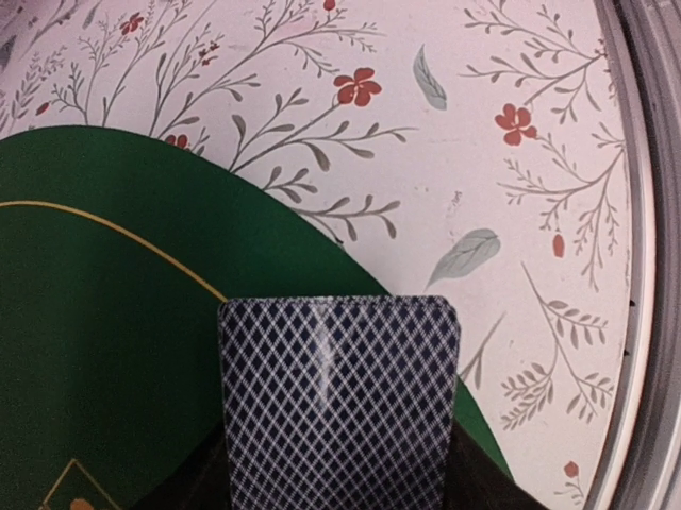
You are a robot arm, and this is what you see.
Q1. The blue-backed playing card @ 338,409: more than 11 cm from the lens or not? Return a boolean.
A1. false

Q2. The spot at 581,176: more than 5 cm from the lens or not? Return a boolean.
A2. true

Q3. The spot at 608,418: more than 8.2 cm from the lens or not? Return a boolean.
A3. true

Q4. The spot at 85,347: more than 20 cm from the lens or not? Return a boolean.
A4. false

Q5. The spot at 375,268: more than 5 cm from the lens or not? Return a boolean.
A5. true

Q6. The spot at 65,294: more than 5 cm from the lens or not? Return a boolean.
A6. true

